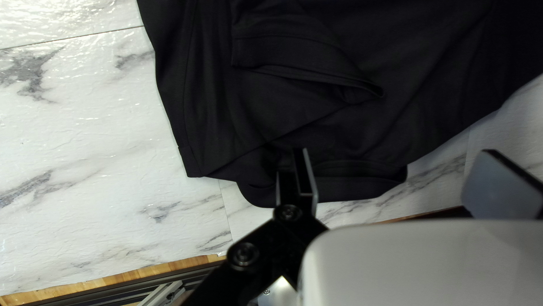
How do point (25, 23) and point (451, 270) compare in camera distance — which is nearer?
point (451, 270)

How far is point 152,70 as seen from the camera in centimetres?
28.9

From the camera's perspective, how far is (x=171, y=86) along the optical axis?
283 millimetres

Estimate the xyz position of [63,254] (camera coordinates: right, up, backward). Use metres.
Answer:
(-0.237, -0.119, -0.354)

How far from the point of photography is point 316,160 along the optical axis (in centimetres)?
33.6

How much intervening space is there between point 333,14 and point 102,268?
1.281 feet

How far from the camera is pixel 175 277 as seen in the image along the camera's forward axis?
1.271ft

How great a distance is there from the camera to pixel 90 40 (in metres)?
0.27

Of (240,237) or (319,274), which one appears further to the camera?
(240,237)

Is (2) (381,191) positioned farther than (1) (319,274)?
Yes

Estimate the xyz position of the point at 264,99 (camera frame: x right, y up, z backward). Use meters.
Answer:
(0.001, 0.055, -0.296)

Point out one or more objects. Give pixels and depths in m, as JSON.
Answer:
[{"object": "collar", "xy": [356, 184], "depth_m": 0.330}, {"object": "folded sleeve", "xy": [289, 51], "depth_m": 0.283}]

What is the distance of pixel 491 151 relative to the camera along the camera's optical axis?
138 mm

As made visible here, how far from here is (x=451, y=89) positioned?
326 millimetres

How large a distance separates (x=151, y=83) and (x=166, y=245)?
0.649ft

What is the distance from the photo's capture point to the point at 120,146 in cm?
31.4

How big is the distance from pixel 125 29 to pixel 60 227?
0.771ft

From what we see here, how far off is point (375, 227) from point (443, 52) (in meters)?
0.30
